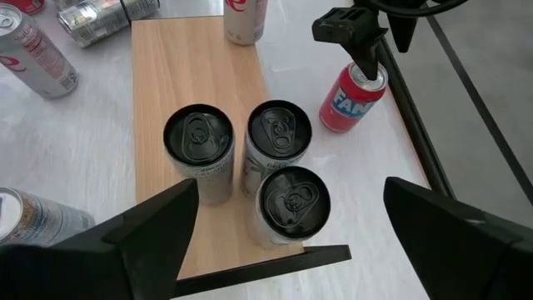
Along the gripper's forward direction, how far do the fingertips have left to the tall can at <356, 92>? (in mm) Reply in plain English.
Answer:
For the fingertips to be even with the tall can at <356, 92>, the arm must advance 265 millimeters.
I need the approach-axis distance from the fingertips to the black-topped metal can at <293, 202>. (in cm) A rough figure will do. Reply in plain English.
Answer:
Projected onto the approach axis, the distance from the fingertips to the black-topped metal can at <293, 202> comes to 8 centimeters.
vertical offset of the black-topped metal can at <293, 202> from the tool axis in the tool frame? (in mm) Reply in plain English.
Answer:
The up/down offset of the black-topped metal can at <293, 202> from the tool axis, in the end effector's frame, is 52 millimeters down.
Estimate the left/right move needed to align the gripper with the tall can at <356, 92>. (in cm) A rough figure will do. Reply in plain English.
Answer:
The left/right gap between the gripper fingers and the tall can at <356, 92> measures 11 centimeters right.
